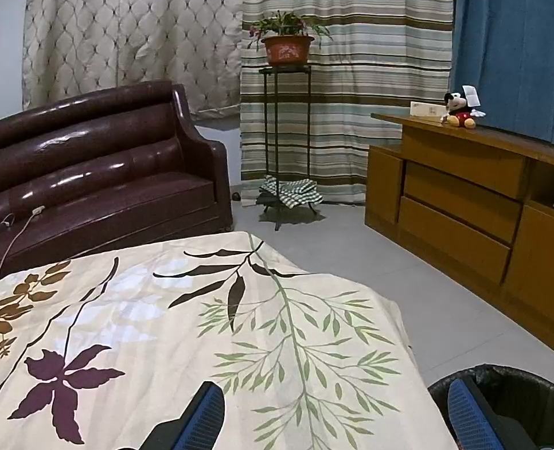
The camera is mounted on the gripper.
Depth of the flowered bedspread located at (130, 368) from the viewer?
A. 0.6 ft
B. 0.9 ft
B. 0.9 ft
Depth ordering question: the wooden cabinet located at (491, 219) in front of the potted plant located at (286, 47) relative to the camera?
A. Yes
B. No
A. Yes
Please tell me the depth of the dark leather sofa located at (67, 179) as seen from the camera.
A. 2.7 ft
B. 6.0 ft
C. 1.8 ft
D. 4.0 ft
B. 6.0 ft
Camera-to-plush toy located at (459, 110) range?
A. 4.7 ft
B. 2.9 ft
A. 4.7 ft
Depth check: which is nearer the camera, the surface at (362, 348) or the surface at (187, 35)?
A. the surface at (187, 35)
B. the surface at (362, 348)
B. the surface at (362, 348)
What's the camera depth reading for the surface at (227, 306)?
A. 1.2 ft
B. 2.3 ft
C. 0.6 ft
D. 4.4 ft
A. 1.2 ft
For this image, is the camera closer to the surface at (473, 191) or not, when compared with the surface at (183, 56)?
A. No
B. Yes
B. Yes
